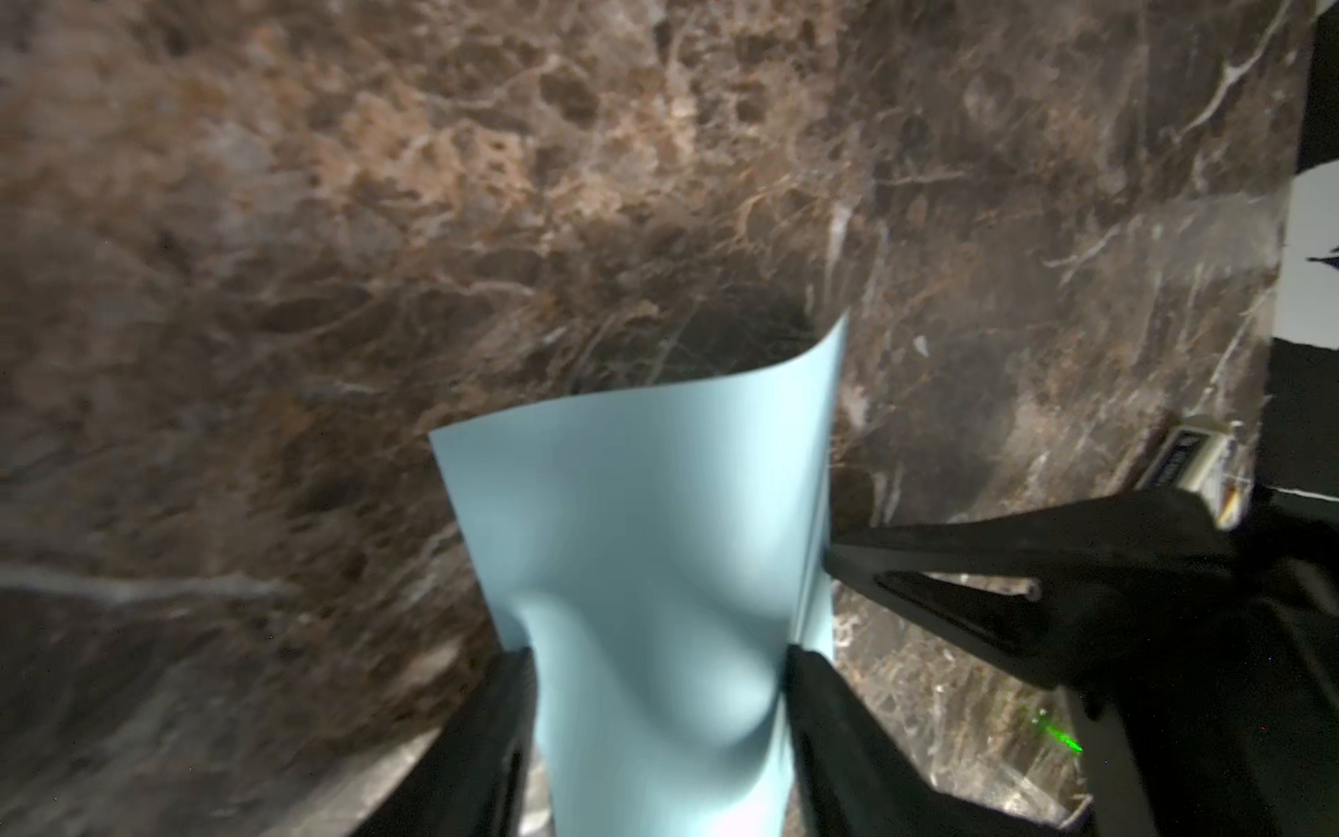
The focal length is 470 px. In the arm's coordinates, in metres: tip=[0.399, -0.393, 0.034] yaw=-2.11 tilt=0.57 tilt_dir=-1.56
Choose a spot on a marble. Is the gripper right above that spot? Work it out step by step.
Marble: at (360, 222)
Spot straight below the gripper: (629, 631)
Error right in the picture ≈ -0.044 m
Error up in the picture ≈ 0.080 m
Picture right, in the arm's axes = (cos(yaw), sin(yaw)) = (cos(-2.11), sin(-2.11)) = (-0.513, -0.858)
Picture up, in the arm's axes = (-sin(yaw), cos(yaw)) = (0.858, -0.513)
Move = error right × picture right + error up × picture up = -0.044 × (-0.513, -0.858) + 0.080 × (0.858, -0.513) = (0.091, -0.003) m
New position = tip + move = (0.399, -0.393) + (0.091, -0.003) = (0.490, -0.396) m
Length of the move = √(0.091² + (-0.003)²) = 0.091 m
Lined up (within 0.02 m)? 0.091 ≥ 0.02, so no
